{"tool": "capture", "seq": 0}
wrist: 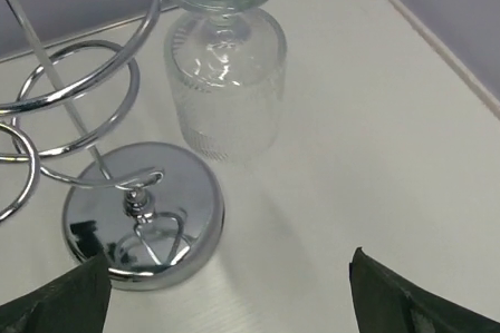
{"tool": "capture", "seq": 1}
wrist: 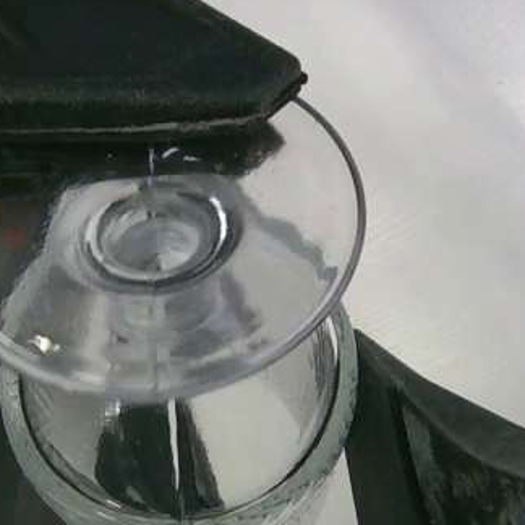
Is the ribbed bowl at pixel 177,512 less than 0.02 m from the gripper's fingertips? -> no
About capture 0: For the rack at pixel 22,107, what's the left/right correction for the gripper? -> left 0.081 m
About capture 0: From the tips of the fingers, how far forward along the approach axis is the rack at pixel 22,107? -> approximately 0.059 m
